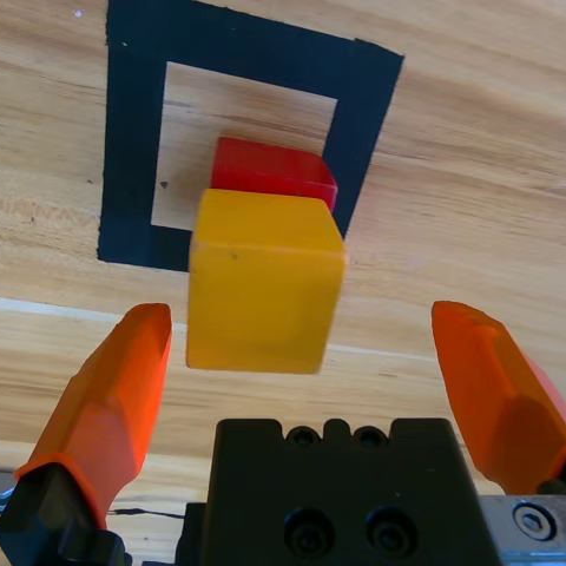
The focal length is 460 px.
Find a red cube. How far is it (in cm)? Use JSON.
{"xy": [245, 165], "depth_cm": 14.9}
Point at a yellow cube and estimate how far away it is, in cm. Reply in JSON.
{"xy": [267, 252], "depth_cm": 11.2}
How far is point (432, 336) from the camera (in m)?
0.23
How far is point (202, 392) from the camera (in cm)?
23.9
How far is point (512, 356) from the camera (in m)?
0.11
